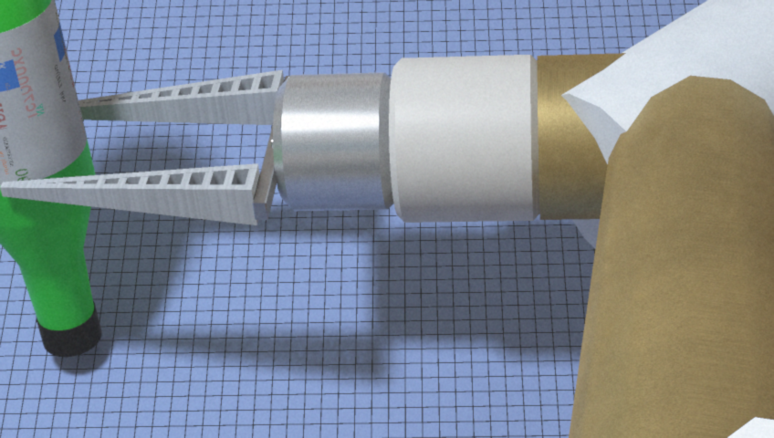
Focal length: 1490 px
Operator: Between pixel (30,201) and pixel (338,265), which is further from where the shot was taken?
Robot: Pixel (338,265)
Operator: Between pixel (81,321) and pixel (702,391), which is further from where the shot was taken?
Robot: Pixel (81,321)
Operator: Between pixel (709,406) and pixel (502,240), which is further from where the shot was taken?
Robot: Pixel (502,240)
Operator: Give me the depth of pixel (400,393). A rough figure will do. Spell it out.
Robot: Seventy-five centimetres
Operator: Compute the norm of the vector from pixel (338,265) to pixel (709,406). A rough figure will do. Spell it out.
Robot: Forty-four centimetres
Operator: Give the 3D distance separating pixel (502,240) and pixel (400,393). A rough figure will do. Spell it out.
Robot: Eleven centimetres
